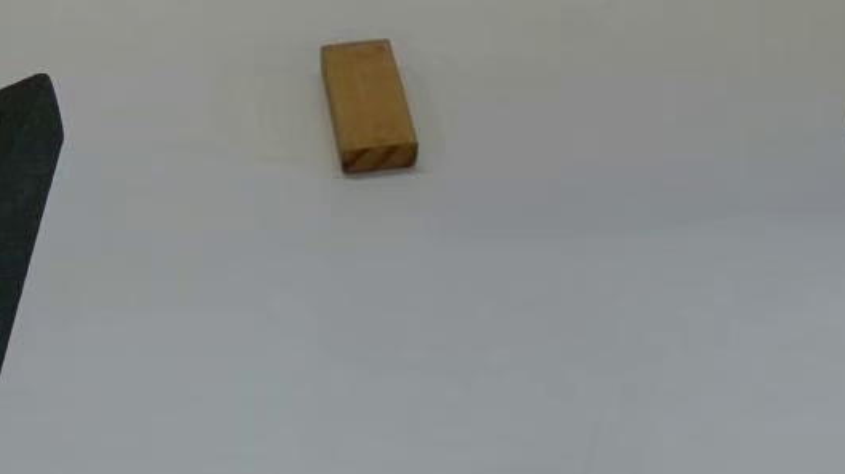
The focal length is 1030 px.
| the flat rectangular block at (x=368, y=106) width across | 3.1 centimeters |
